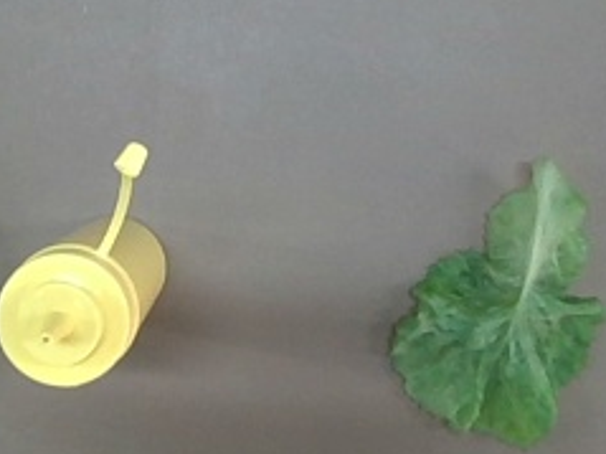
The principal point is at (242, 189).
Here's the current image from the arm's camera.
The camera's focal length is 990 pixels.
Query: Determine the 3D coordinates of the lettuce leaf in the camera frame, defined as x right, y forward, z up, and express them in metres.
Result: [0.150, 0.587, -0.089]
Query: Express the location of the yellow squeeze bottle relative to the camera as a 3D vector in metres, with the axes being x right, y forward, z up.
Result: [-0.074, 0.434, -0.049]
